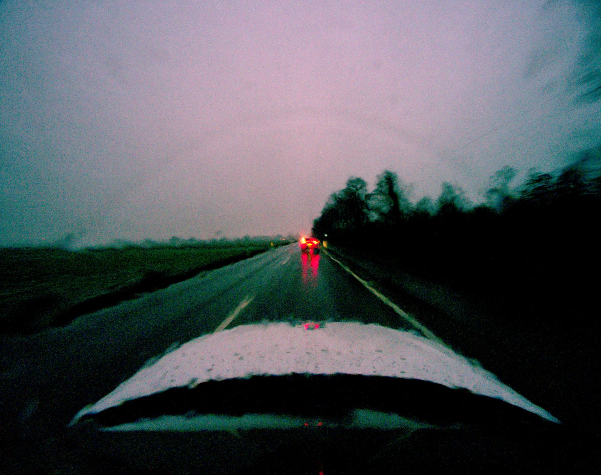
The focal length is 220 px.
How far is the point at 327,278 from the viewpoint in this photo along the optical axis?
27.6ft

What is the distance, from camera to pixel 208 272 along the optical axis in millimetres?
11157

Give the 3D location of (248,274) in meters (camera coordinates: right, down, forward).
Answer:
(-2.45, 1.65, 9.84)

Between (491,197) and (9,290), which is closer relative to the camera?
(491,197)

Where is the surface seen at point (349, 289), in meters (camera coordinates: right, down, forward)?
(1.31, 1.56, 6.63)

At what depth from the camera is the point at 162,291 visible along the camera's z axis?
292 inches

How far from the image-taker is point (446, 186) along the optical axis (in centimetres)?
4552

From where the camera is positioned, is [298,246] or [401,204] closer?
[298,246]

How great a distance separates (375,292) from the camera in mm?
6220

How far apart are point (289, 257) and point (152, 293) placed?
10997 mm

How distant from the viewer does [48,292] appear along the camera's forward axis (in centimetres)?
1290

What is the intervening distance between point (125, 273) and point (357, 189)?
1503 inches

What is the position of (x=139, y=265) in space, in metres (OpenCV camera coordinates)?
(-19.64, 3.45, 26.72)

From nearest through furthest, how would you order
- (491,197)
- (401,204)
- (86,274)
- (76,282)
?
(491,197) → (76,282) → (86,274) → (401,204)

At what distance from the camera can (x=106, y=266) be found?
86.5 ft

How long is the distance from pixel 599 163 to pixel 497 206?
11.3 ft

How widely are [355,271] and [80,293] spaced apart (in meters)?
14.5

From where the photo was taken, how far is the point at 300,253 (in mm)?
23012

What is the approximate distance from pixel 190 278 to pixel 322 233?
222 ft

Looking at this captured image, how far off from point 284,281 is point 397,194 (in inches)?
1112

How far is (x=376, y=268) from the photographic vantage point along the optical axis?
12.4m

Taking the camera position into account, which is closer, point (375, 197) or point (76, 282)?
point (76, 282)

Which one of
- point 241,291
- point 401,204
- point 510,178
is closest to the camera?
point 241,291
